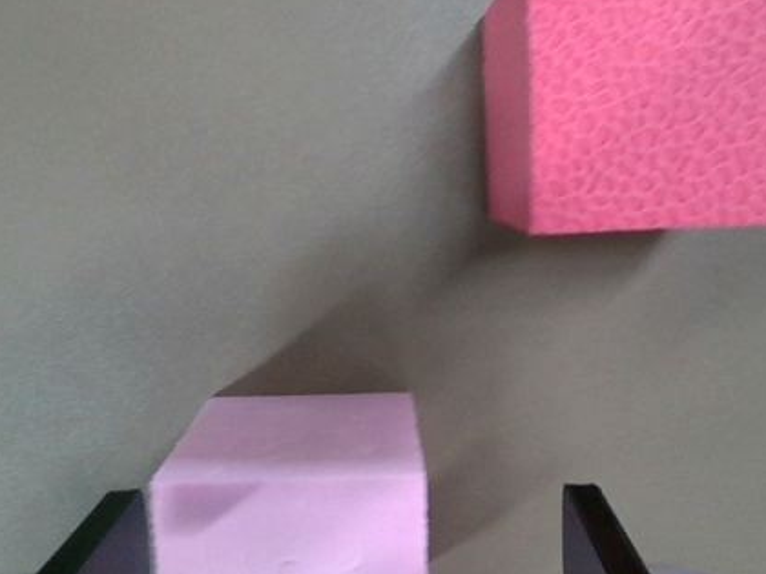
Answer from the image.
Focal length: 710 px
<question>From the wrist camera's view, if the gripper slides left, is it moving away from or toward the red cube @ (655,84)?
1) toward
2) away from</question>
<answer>2</answer>
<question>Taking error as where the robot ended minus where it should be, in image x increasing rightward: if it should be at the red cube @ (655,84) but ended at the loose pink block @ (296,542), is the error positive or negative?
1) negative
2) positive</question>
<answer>1</answer>
